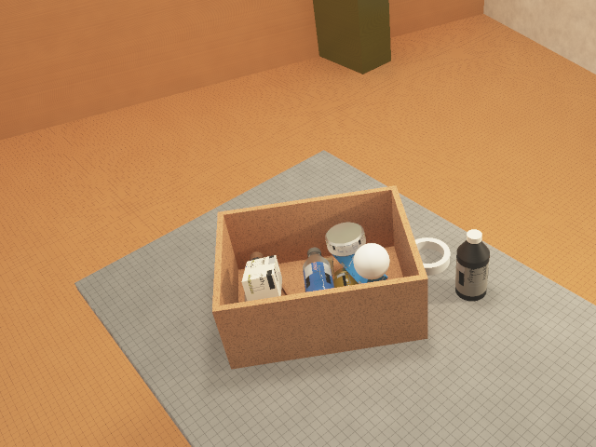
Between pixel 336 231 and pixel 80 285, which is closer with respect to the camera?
pixel 336 231

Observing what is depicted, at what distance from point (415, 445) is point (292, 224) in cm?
54.9

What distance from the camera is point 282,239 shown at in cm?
138.7

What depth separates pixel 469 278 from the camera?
4.005 ft

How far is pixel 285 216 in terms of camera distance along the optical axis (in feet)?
4.41

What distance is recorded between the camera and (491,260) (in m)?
1.35

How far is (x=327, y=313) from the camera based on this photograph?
1.13 m

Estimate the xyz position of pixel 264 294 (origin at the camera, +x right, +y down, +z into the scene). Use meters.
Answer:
(-0.065, 0.137, 1.157)

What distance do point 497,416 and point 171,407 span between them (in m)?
0.60

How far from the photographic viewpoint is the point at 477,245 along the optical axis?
1.19 m

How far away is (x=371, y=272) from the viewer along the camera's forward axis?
1145 millimetres

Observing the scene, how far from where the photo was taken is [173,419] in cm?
114.4

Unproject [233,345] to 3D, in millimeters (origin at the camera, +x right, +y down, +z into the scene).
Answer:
(-124, 236, 1170)

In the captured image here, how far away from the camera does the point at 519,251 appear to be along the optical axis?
259.0 cm

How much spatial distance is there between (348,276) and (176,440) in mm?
1179

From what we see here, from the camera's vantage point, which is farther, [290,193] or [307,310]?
[290,193]

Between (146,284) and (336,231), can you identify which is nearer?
(336,231)

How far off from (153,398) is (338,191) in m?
1.17

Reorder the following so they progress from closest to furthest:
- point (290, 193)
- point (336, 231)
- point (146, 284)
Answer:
point (336, 231) < point (146, 284) < point (290, 193)

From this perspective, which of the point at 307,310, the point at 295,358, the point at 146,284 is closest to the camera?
the point at 307,310

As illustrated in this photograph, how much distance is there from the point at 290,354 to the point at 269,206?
33.0cm

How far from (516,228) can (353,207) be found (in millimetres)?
1625

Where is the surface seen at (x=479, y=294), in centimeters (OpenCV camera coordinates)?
(38.2, 15.0, 124.9)
